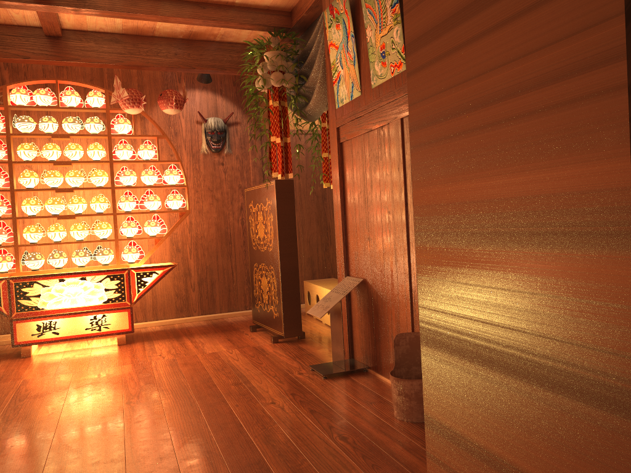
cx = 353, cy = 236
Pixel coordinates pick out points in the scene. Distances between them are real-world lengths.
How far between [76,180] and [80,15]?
137 centimetres

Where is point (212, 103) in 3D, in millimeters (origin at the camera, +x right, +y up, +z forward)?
(-1428, 1348, 5529)

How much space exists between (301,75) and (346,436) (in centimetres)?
272

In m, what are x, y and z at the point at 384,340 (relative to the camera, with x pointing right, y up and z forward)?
(0.18, -0.59, 3.06)

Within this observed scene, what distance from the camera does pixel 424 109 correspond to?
1.21 feet

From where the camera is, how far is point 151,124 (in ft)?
17.4

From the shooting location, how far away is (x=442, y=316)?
1.20 feet

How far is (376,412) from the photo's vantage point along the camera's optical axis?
2.57 metres

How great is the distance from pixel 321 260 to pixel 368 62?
3.29 metres

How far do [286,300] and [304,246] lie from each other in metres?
1.83

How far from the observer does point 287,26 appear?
4.16m

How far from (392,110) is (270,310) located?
2.18 metres

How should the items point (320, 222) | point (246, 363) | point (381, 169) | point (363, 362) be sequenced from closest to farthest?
point (381, 169) < point (363, 362) < point (246, 363) < point (320, 222)

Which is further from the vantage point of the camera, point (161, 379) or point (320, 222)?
point (320, 222)

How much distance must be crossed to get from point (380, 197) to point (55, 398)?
215 cm

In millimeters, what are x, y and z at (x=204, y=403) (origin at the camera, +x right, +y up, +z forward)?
(-776, -873, 2841)

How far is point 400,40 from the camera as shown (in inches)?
103

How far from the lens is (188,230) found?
5.44 meters

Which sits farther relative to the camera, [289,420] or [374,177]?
[374,177]

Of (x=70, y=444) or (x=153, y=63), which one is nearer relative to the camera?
(x=70, y=444)

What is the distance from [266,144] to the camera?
161 inches

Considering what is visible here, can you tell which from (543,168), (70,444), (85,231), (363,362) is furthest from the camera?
(85,231)

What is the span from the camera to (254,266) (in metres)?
4.69
